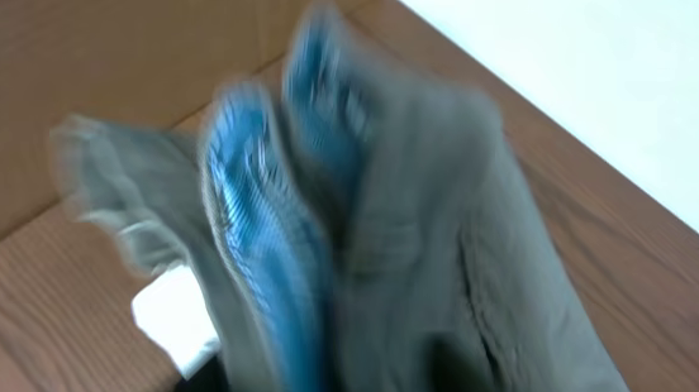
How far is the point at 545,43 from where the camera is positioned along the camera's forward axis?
0.45 m

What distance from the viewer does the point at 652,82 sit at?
404 millimetres

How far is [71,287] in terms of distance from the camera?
1.054ft

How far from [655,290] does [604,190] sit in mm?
115

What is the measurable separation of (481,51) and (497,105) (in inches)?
2.89

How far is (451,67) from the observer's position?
510 mm

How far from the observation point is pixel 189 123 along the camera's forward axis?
392 mm

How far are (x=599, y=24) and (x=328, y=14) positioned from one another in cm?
27.2

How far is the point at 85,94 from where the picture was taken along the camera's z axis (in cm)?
29.1

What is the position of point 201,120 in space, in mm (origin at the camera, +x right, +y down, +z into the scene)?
(-144, -73, 398)

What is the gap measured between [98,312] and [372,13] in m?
0.45

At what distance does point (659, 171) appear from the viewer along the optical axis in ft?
1.47

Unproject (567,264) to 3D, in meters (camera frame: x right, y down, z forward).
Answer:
(0.219, 0.070, 0.416)

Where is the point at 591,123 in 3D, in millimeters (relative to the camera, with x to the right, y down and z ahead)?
(271, -81, 469)

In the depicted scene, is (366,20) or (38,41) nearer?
(38,41)

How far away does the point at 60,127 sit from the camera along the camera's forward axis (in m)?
0.29

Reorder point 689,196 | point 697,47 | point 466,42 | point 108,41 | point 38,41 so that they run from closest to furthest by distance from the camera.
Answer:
1. point 38,41
2. point 108,41
3. point 697,47
4. point 689,196
5. point 466,42

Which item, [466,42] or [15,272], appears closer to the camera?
[15,272]

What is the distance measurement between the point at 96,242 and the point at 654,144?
1.799 feet

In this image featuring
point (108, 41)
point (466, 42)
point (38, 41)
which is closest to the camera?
point (38, 41)

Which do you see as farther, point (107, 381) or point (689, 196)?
point (689, 196)

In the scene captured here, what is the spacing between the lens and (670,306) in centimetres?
41.6

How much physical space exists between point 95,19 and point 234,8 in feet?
0.38
